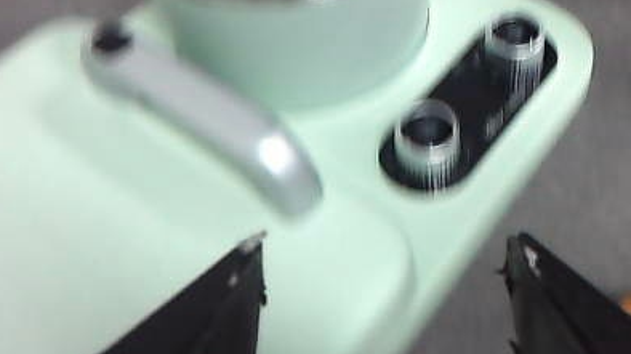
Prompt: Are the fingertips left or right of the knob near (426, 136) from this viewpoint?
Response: left

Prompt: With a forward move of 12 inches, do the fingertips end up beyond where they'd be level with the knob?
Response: yes

